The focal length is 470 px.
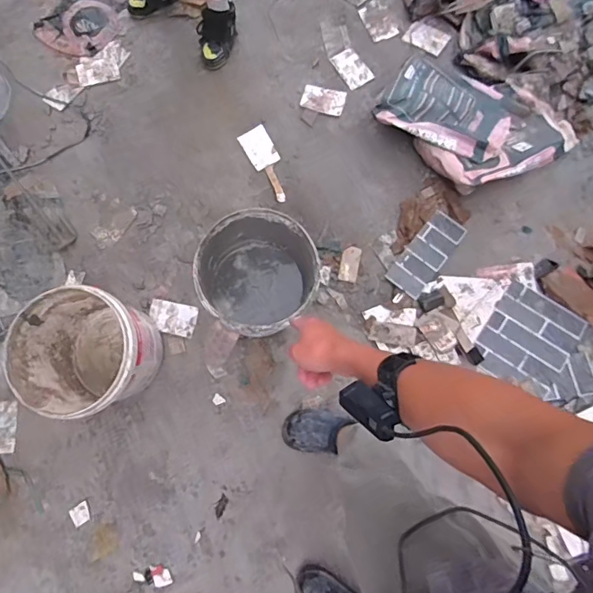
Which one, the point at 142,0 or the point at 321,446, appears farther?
the point at 142,0

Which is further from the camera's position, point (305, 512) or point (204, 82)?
point (204, 82)

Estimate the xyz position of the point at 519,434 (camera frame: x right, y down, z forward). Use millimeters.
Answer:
(173, 106, 392)

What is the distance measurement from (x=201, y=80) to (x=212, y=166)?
347 millimetres

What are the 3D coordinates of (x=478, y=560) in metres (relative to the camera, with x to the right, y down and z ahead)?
(0.179, 0.260, 0.508)

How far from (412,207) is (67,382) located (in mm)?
1193

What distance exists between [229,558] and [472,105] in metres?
1.57

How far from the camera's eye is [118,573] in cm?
135.7

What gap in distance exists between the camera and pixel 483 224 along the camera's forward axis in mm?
1547

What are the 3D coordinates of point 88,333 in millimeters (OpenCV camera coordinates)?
(-661, 115, 1464)

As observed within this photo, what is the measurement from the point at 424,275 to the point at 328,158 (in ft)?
1.64

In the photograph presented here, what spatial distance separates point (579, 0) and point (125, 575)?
7.469ft

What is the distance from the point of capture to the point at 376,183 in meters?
1.58

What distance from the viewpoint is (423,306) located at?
1468mm

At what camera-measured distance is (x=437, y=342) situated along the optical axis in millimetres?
1432

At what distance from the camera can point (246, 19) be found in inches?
64.79

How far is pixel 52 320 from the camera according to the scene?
1.31m

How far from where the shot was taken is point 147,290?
58.11 inches

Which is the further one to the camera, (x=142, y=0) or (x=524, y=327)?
(x=142, y=0)

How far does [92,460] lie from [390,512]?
1085mm

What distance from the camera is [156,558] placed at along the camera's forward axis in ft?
4.48
